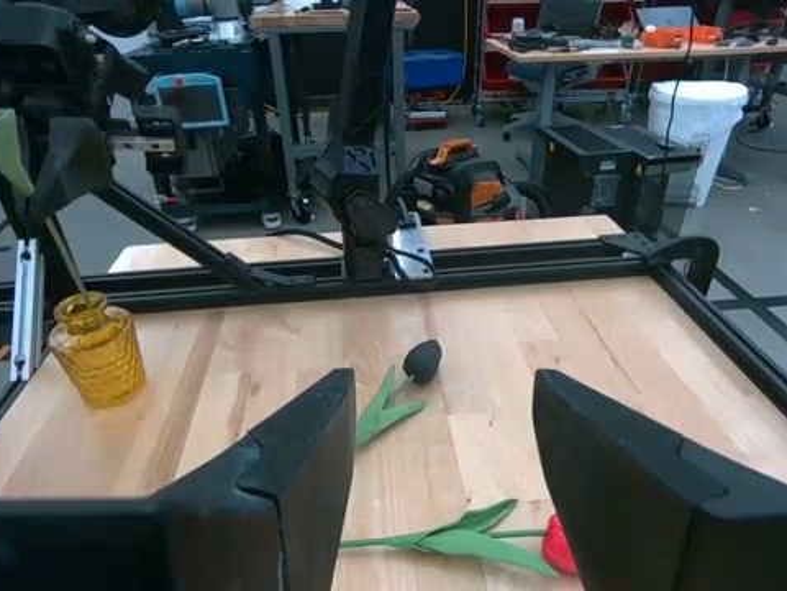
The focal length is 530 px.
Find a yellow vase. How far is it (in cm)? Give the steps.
Pixel: (94, 345)
Edges: (81, 295), (110, 404)
Span in pixels = √((110 - 81)² + (404 - 295)²) = 113 px
Real span ≈ 10.7 cm
Depth = focal length · real span / span in pixels = 530 · 10.7 / 113 = 50.2 cm
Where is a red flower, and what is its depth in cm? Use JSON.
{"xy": [556, 555], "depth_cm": 35.3}
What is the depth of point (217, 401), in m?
0.512
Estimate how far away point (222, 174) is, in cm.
278.1
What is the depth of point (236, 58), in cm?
239.3
